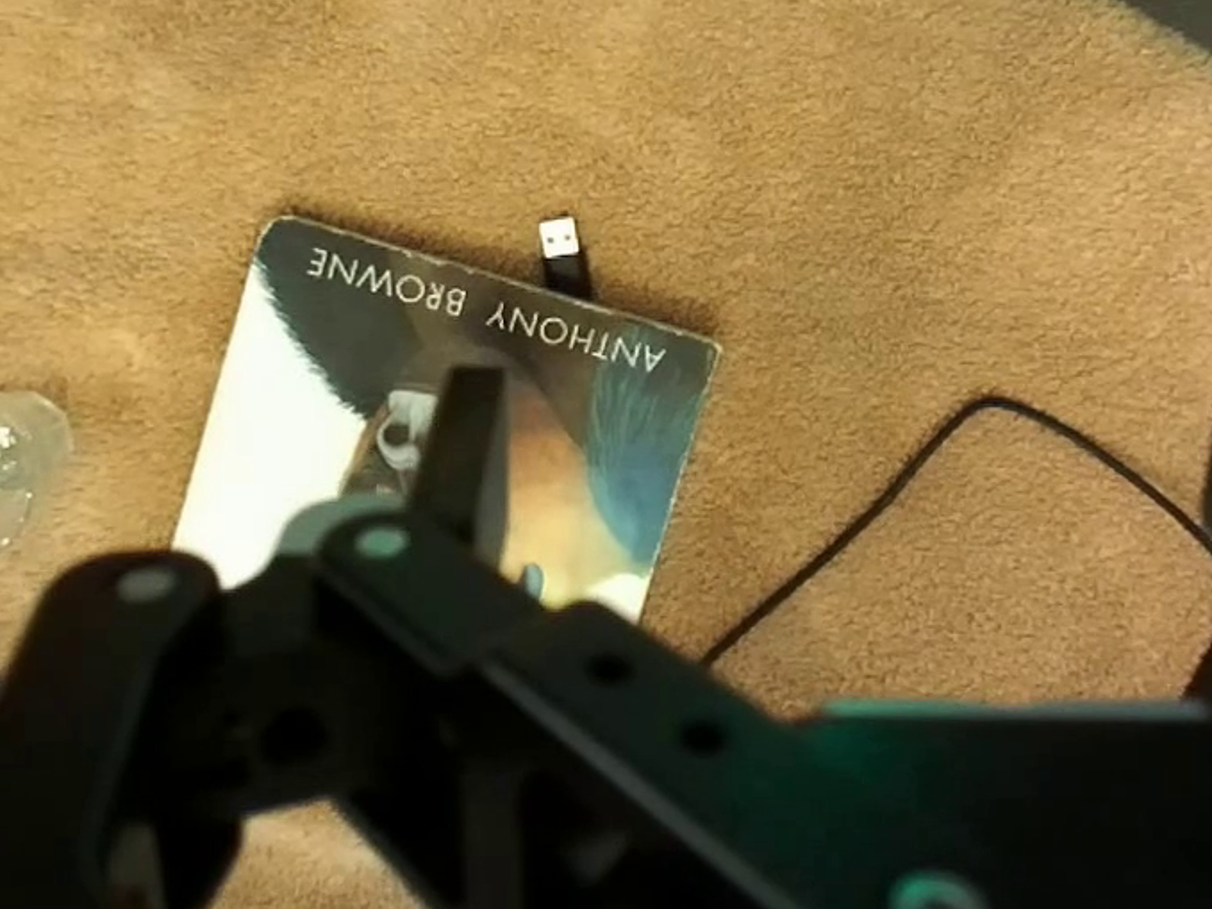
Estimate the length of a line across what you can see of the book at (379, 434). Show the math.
True span ≈ 16.1 cm
Edge pixels: (216, 387), (669, 519)
Span in pixels = √((669 − 216)² + (519 − 387)²) = 472 px
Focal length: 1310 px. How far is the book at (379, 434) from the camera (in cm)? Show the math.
Distance from the camera = focal length × true span / span in pixels = 1310 × 16.1 / 472 = 44.7 cm
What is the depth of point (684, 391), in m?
0.451
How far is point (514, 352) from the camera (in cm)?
44.6
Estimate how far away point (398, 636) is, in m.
0.103
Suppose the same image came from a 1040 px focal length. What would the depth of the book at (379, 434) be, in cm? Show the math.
Distance from the camera = focal length × true span / span in pixels = 1040 × 16.1 / 472 = 35.5 cm
